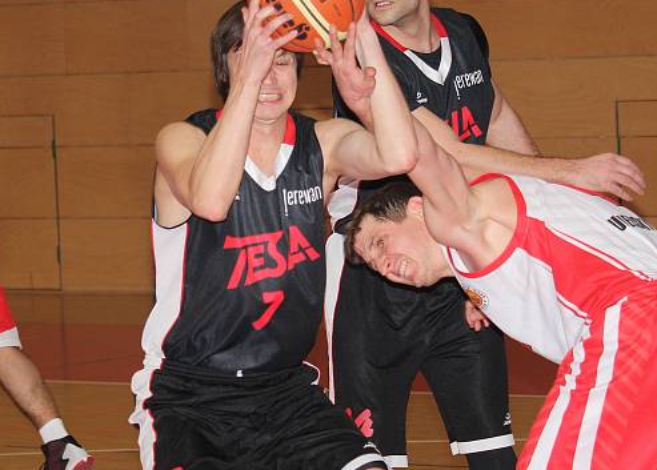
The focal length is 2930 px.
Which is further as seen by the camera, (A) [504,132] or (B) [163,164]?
(A) [504,132]

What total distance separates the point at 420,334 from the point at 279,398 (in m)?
1.23

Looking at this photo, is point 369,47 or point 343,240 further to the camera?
point 343,240

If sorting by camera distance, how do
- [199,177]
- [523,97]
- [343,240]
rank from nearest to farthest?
[199,177] < [343,240] < [523,97]

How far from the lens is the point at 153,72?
79.3 feet

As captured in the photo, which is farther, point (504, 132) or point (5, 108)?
point (5, 108)

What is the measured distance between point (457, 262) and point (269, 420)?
0.65m

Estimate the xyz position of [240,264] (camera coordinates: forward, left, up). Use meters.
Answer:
(7.02, 0.21, -0.07)

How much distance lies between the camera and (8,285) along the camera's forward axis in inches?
998

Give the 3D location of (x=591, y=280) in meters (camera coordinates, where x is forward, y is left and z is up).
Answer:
(6.48, -0.58, -0.10)

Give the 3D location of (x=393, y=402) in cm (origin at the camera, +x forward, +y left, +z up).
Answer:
(830, -19, -48)

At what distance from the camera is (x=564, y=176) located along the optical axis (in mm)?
7216

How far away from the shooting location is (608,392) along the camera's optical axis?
6.32 meters

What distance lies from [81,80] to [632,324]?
60.8 ft

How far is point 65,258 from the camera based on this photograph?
24.9 meters

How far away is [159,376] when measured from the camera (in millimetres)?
7165

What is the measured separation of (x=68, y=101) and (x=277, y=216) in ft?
58.6

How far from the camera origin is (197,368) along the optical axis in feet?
23.3

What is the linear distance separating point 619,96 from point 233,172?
15043 millimetres

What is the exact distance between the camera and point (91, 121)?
24.6 metres

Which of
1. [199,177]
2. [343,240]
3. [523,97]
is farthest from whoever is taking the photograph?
[523,97]

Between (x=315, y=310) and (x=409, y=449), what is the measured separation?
555cm

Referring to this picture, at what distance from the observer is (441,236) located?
6.52m
